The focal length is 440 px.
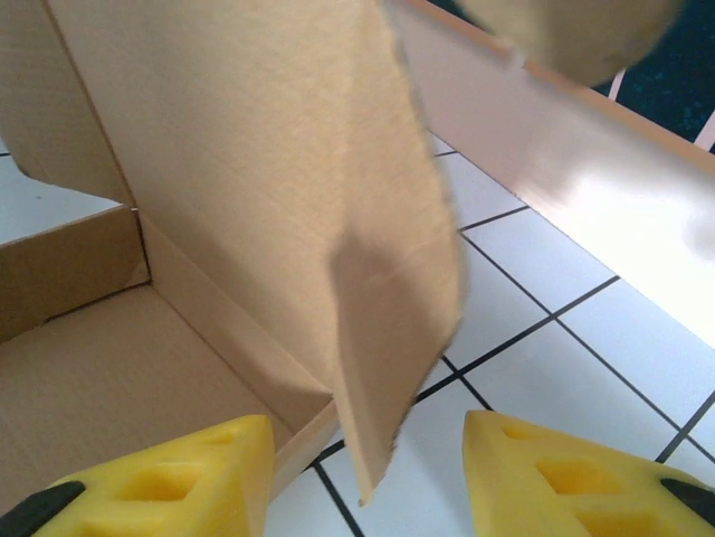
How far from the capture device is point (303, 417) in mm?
203

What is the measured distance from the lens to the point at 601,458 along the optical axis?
0.225 feet

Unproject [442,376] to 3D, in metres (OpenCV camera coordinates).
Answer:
(0.050, 0.060, 0.256)

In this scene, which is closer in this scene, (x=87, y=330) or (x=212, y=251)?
(x=212, y=251)

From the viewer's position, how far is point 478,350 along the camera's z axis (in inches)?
10.84

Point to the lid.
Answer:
(302, 145)

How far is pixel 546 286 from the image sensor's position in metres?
0.335

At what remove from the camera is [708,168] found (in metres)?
0.297

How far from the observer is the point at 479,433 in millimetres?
81

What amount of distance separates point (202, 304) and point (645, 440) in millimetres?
260

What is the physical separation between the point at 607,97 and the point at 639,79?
0.024 metres

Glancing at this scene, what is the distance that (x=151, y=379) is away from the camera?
0.217 m

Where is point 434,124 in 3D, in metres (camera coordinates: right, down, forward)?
(0.084, -0.162, 0.481)

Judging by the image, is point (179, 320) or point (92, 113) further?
point (179, 320)

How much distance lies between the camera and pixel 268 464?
91mm

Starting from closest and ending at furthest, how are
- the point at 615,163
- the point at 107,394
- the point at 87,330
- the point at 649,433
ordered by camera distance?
the point at 107,394 < the point at 87,330 < the point at 649,433 < the point at 615,163

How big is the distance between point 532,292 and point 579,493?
0.918 ft

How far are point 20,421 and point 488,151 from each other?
1.350ft
